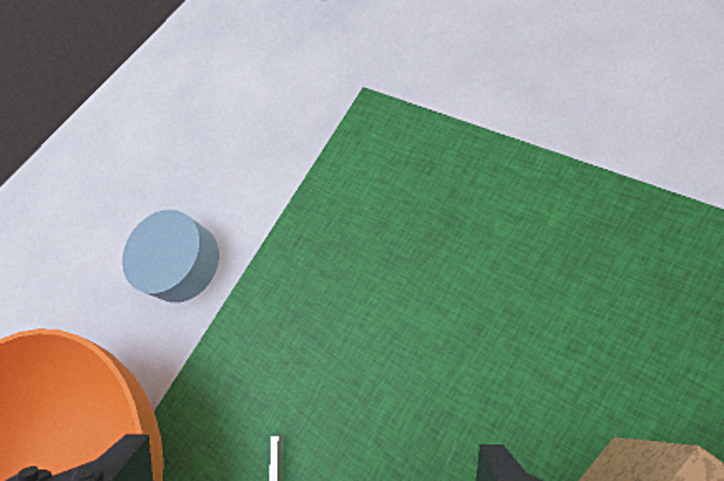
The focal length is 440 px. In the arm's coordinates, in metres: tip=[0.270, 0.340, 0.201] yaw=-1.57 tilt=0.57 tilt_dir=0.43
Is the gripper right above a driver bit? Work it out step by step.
Driver bit: at (276, 470)
Where the gripper would land: (377, 451)
Error right in the picture ≈ -0.055 m
Error up in the picture ≈ -0.012 m
Picture right, in the arm's axes = (cos(yaw), sin(yaw)) = (cos(-1.57), sin(-1.57)) = (0.001, -1.000)
Picture up, in the arm's axes = (-sin(yaw), cos(yaw)) = (1.000, 0.001)
Move = error right * picture right + error up * picture up = -0.055 * (0.001, -1.000) + (-0.012) * (1.000, 0.001) = (-0.012, 0.055) m
New position = tip + move = (0.270, 0.340) + (-0.012, 0.055) = (0.258, 0.395) m
Distance to move = sqrt((-0.012)^2 + 0.055^2) = 0.056 m
Lined up (within 0.02 m)? 0.056 >= 0.02, so no
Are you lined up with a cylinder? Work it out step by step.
Cylinder: at (170, 256)
Where the gripper would land: (377, 451)
Error right in the picture ≈ -0.131 m
Error up in the picture ≈ 0.114 m
Picture right, in the arm's axes = (cos(yaw), sin(yaw)) = (cos(-1.57), sin(-1.57)) = (0.001, -1.000)
Picture up, in the arm's axes = (-sin(yaw), cos(yaw)) = (1.000, 0.001)
Move = error right * picture right + error up * picture up = -0.131 * (0.001, -1.000) + 0.114 * (1.000, 0.001) = (0.114, 0.131) m
New position = tip + move = (0.270, 0.340) + (0.114, 0.131) = (0.384, 0.471) m
Distance to move = sqrt(0.114^2 + 0.131^2) = 0.174 m
Lined up (within 0.02 m)? 0.174 >= 0.02, so no
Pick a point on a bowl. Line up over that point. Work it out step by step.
Bowl: at (24, 425)
Where the gripper would land: (377, 451)
Error right in the picture ≈ -0.234 m
Error up in the picture ≈ 0.007 m
Picture right, in the arm's axes = (cos(yaw), sin(yaw)) = (cos(-1.57), sin(-1.57)) = (0.001, -1.000)
Picture up, in the arm's axes = (-sin(yaw), cos(yaw)) = (1.000, 0.001)
Move = error right * picture right + error up * picture up = -0.234 * (0.001, -1.000) + 0.007 * (1.000, 0.001) = (0.007, 0.234) m
New position = tip + move = (0.270, 0.340) + (0.007, 0.234) = (0.277, 0.574) m
Distance to move = sqrt(0.007^2 + 0.234^2) = 0.234 m
Already lined up (within 0.02 m)? 0.234 >= 0.02, so no
